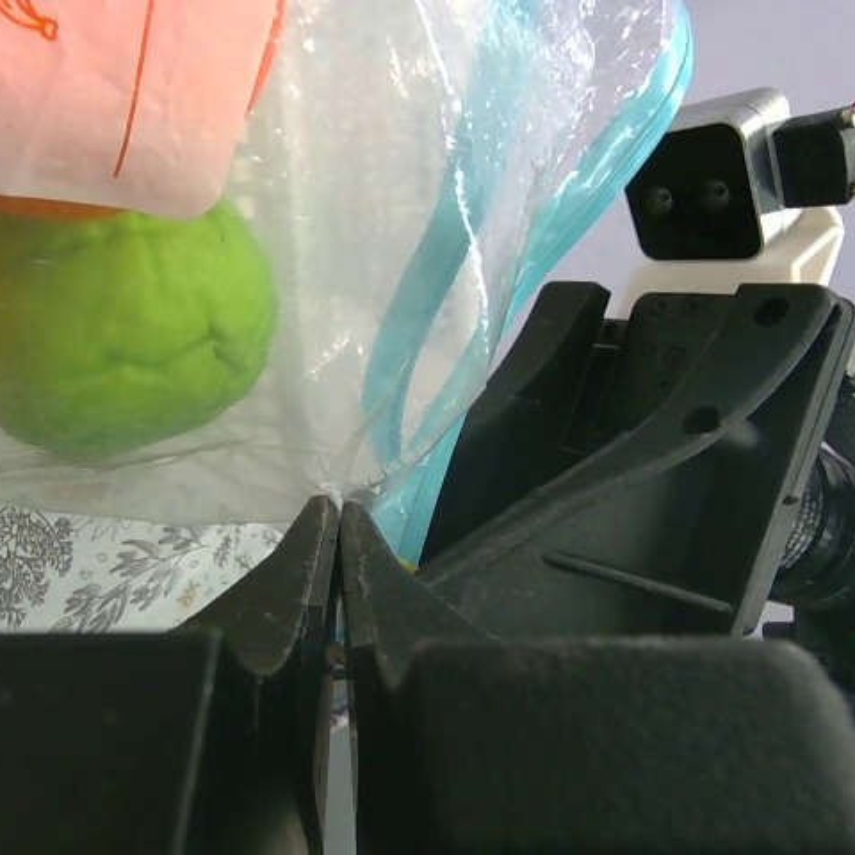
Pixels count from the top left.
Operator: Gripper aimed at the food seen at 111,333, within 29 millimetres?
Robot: no
